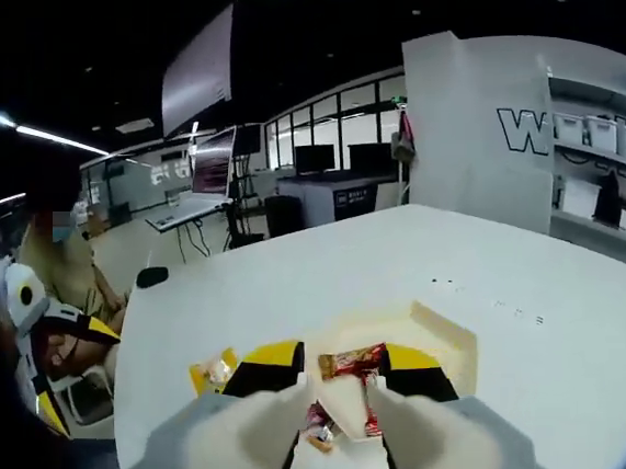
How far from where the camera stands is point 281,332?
0.324m

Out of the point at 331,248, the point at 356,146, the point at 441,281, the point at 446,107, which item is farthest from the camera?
the point at 356,146

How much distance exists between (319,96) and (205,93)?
4.457m

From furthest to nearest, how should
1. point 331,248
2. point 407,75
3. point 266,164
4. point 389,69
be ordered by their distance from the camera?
point 266,164 → point 389,69 → point 407,75 → point 331,248

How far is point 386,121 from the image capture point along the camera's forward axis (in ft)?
10.753

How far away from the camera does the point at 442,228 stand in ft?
2.293

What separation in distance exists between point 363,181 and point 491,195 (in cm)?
140.4

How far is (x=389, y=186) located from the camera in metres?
2.502

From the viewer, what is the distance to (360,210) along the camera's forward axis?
2.403m

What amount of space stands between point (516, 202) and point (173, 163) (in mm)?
6659

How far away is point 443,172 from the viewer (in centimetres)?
219.1

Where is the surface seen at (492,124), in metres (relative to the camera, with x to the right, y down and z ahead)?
(1.806, -1.173, 1.645)

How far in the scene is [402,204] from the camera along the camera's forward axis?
2.652m

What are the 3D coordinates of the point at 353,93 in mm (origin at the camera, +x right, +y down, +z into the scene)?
(672, -2586, 3623)

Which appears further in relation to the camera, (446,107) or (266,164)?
(266,164)

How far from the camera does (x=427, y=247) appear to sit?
1.863ft

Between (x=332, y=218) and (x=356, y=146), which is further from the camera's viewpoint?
(x=356, y=146)

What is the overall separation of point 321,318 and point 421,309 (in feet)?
0.503

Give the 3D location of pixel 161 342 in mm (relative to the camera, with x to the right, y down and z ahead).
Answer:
(-257, 174, 293)

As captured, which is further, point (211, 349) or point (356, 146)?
point (356, 146)

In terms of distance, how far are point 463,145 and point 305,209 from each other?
6.259 feet

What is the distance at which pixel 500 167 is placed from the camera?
1.707 meters

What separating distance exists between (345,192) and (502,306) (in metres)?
2.054
